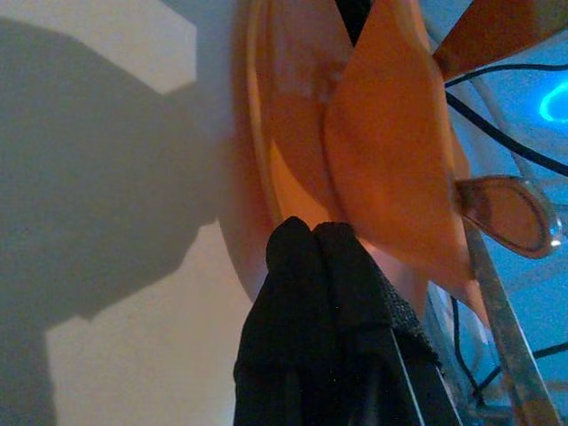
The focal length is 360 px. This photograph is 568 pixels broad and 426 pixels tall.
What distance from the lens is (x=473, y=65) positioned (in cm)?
11.1

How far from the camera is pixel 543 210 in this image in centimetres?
9.8

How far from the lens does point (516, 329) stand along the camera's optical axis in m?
0.103

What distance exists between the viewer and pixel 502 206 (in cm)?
10.6

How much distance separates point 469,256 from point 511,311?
0.065ft

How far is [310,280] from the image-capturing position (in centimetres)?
6.9

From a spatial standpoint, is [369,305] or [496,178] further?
[496,178]

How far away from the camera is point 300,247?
7.8cm

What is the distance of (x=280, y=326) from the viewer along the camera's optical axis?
0.061 meters

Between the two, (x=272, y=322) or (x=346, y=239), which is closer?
(x=272, y=322)

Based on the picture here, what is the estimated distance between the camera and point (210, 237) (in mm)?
109

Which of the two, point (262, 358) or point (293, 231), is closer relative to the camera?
point (262, 358)

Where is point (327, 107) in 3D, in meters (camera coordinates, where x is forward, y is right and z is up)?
(0.173, 0.019, 0.050)

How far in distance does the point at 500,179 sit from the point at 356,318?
7.2 centimetres

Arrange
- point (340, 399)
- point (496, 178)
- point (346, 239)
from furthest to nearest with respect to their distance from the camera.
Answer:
point (496, 178)
point (346, 239)
point (340, 399)

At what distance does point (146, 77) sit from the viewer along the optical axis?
0.107 m

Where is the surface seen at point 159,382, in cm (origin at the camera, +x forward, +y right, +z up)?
(8.8, -3.2, -4.3)

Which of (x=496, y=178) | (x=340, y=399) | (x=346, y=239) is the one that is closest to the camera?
(x=340, y=399)

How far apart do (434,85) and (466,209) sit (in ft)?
0.134

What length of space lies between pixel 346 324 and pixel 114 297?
0.186ft

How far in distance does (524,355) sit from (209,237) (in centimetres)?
9.6

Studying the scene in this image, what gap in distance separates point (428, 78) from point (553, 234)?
0.195 feet

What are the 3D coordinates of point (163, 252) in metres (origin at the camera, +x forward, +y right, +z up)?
(0.097, -0.034, -0.011)
